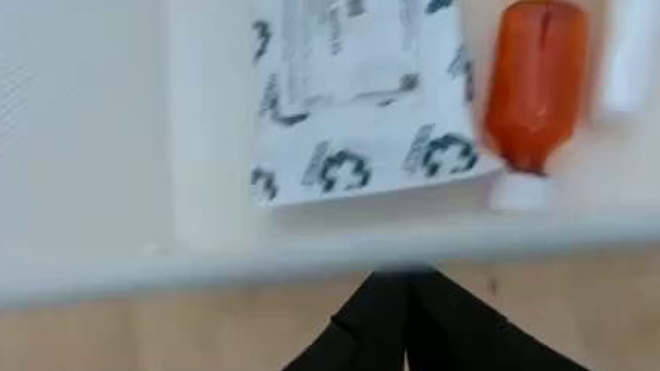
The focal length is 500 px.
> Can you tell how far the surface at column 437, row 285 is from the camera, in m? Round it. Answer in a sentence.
The depth of the surface at column 437, row 285 is 0.09 meters.
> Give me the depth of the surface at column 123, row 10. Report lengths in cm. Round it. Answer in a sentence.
The camera is separated from the surface at column 123, row 10 by 33 centimeters.
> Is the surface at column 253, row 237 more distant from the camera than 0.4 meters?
No
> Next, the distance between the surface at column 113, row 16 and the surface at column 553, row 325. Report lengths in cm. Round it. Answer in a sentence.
The segment joining the surface at column 113, row 16 and the surface at column 553, row 325 has a length of 33 centimeters.
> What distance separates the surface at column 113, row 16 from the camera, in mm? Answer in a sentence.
The surface at column 113, row 16 sits 336 millimeters from the camera.
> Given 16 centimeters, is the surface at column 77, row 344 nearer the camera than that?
No
